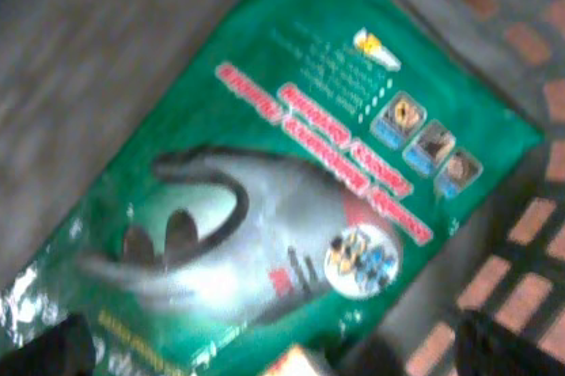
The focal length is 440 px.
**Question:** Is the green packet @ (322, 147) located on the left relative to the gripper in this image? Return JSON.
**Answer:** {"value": false}

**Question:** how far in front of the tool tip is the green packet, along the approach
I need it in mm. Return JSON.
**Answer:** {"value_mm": 102}

